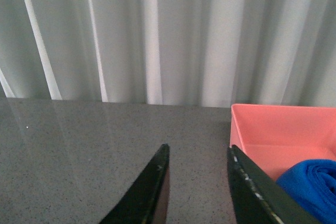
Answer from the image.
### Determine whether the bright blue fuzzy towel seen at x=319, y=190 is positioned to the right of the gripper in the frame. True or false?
True

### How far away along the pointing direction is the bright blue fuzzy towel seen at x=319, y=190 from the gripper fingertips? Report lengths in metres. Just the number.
0.152

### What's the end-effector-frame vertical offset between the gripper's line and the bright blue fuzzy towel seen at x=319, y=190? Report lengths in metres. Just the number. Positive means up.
-0.216

